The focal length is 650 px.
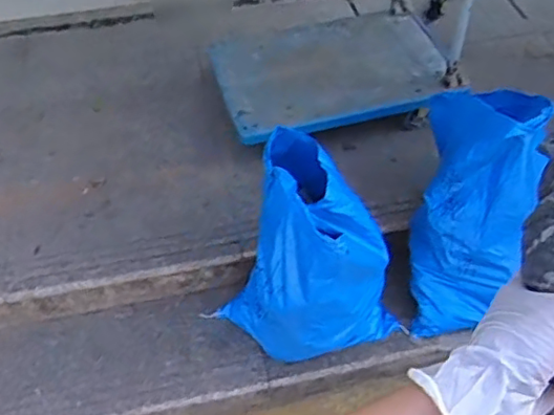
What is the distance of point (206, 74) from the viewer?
2.19 metres

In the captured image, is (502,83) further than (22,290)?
Yes

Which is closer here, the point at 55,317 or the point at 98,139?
the point at 55,317

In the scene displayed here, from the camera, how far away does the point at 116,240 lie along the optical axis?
68.94 inches

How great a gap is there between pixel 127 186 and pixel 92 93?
0.46 meters

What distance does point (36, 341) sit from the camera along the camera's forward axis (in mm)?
1707

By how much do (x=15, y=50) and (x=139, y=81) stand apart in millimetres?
523

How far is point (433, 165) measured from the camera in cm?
186.4

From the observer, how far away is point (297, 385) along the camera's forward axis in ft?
5.46

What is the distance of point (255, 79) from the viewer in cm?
199.2

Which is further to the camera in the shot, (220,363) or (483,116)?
(220,363)

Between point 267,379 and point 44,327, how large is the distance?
61.4 centimetres

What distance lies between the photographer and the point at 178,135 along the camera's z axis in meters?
2.04

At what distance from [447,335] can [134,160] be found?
1034 millimetres

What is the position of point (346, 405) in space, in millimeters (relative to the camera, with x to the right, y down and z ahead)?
(184, 521, 1700)

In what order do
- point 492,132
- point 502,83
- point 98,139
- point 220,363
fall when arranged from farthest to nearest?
1. point 502,83
2. point 98,139
3. point 220,363
4. point 492,132

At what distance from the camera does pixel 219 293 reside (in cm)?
177.8

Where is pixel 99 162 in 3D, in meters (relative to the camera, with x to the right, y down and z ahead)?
(-0.530, -0.133, 1.951)

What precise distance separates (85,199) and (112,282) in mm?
312

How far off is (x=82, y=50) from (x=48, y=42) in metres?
0.16

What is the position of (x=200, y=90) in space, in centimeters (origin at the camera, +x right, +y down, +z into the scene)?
(-25.3, -39.0, 216.7)

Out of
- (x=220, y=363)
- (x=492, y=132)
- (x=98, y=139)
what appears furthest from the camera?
(x=98, y=139)

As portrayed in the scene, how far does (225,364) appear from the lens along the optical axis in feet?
5.38
